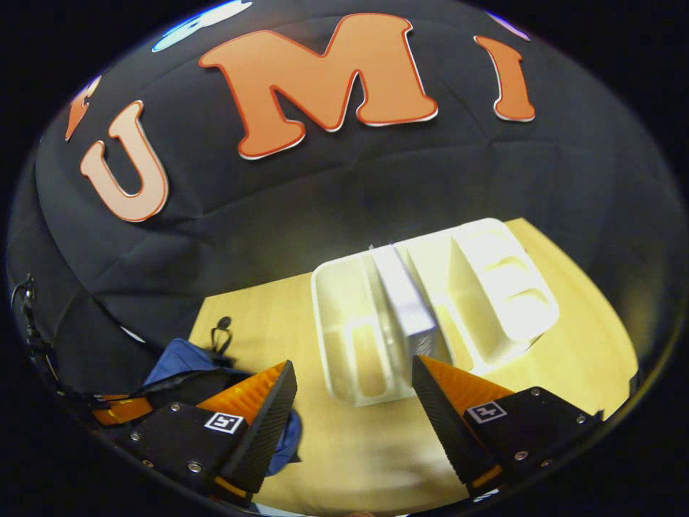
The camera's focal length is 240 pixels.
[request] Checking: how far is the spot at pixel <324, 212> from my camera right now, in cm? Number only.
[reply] 48.8
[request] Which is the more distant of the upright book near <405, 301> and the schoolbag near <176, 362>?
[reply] schoolbag
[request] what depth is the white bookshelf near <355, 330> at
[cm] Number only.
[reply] 46.8
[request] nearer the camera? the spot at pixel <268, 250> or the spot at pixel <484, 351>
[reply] spot at pixel <484, 351>
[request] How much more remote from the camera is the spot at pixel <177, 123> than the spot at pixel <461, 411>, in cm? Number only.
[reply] 19.7
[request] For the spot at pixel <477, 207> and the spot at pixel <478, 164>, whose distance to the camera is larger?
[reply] spot at pixel <477, 207>
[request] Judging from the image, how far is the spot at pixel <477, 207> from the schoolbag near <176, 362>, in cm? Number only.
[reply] 84.7
